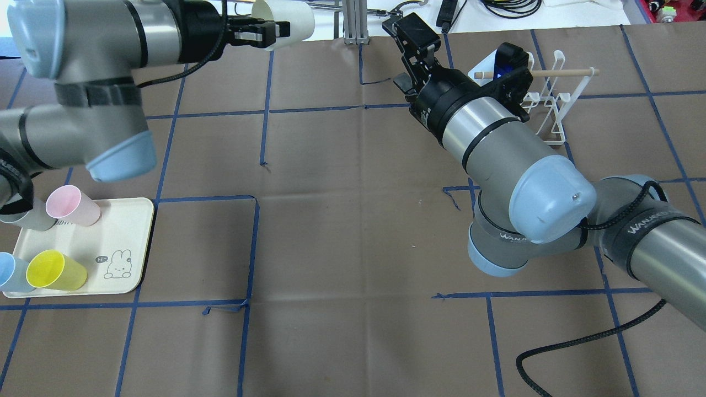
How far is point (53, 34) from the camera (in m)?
0.377
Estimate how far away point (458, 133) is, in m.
0.405
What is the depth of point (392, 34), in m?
0.485
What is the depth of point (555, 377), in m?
0.712
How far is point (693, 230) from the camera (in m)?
0.352
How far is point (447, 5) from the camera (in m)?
1.215
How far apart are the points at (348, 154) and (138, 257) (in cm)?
52.3
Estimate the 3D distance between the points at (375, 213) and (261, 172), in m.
0.292
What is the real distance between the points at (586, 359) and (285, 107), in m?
0.857
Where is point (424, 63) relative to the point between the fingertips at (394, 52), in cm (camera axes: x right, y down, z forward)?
2.6, 4.7, -9.0
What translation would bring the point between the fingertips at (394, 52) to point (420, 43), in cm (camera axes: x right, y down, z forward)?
1.8, 3.2, -11.0
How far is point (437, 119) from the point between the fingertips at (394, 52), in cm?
16.5
